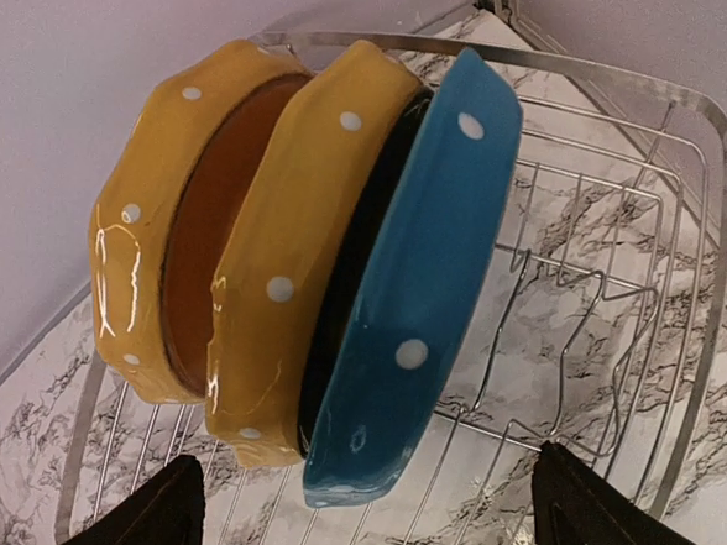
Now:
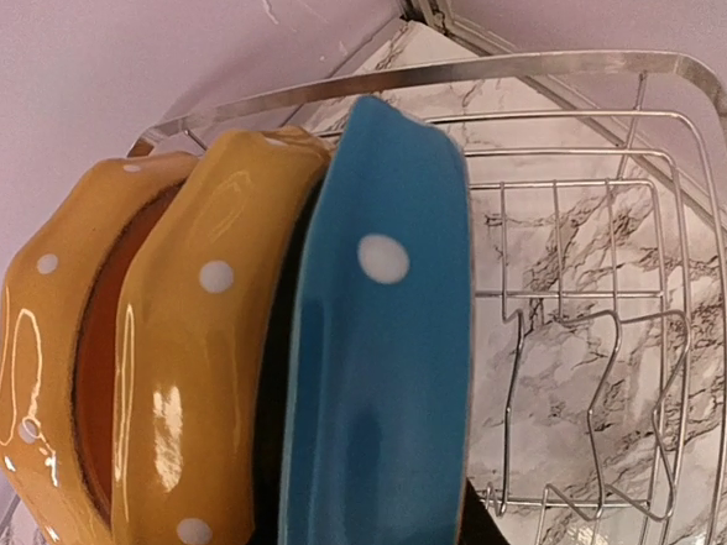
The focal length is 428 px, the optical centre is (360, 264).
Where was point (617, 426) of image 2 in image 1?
[595, 377]
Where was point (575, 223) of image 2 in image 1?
[589, 200]
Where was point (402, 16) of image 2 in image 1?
[475, 4]
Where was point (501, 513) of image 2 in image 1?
[482, 434]
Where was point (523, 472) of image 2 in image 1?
[509, 401]
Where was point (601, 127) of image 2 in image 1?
[627, 136]
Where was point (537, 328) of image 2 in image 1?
[541, 277]
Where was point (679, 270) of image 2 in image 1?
[667, 258]
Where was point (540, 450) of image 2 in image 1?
[526, 383]
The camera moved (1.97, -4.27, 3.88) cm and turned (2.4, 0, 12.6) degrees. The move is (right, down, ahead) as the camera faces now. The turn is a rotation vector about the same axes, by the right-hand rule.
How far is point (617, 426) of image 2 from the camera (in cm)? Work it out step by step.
In image 1: (595, 377)
Lens distortion: too large to triangulate
Estimated depth ~ 19.6 cm
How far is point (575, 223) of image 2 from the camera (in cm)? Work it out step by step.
In image 1: (589, 200)
Lens distortion: too large to triangulate
Estimated depth ~ 23.1 cm
